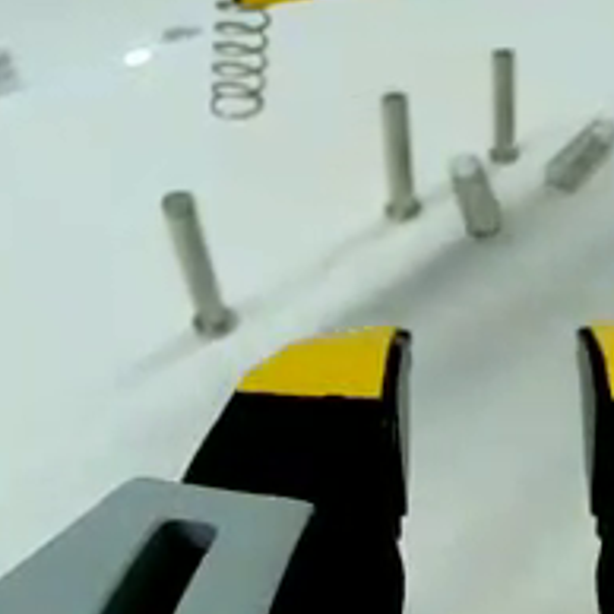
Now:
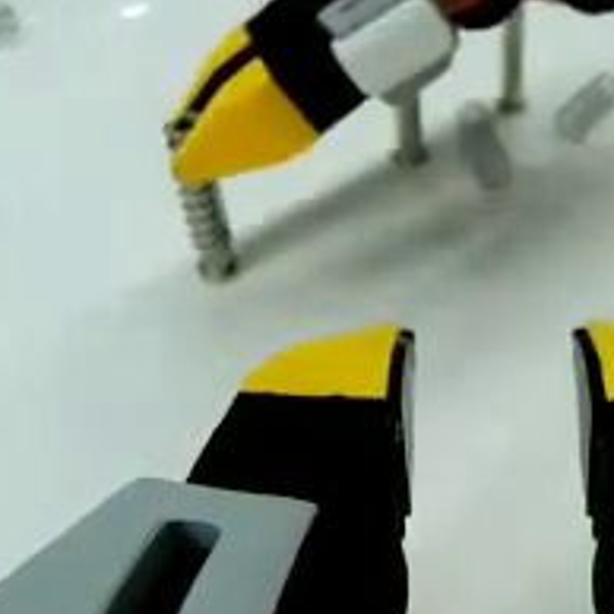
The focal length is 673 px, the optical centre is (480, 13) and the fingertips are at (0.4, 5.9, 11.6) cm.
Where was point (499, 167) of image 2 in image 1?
[493, 215]
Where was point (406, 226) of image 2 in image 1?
[399, 274]
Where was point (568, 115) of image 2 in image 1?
[559, 166]
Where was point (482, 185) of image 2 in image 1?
[476, 232]
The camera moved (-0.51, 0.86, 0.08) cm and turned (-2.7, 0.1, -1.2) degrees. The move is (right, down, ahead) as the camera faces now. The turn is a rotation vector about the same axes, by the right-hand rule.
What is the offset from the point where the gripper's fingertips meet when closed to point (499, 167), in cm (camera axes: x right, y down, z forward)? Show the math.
Match in image 1: (493, 215)
Lens distortion: too large to triangulate
Depth by eye ≈ 28.2 cm
Right of the camera ≈ 0.9 cm
Down from the camera ≈ 6.6 cm
Offset = (right, down, depth) − fingertips = (0.9, 6.6, 28.2) − (0.4, 5.9, 11.6) = (0.5, 0.7, 16.6) cm
Would the fingertips close on that exact spot? no
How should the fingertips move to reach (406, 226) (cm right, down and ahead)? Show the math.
Match in image 1: (399, 274)
Lens distortion: too large to triangulate
Depth by eye ≈ 25.4 cm
Right of the camera ≈ -2.9 cm
Down from the camera ≈ 8.3 cm
Offset = (right, down, depth) − fingertips = (-2.9, 8.3, 25.4) − (0.4, 5.9, 11.6) = (-3.3, 2.4, 13.8) cm
Would the fingertips close on that exact spot? no
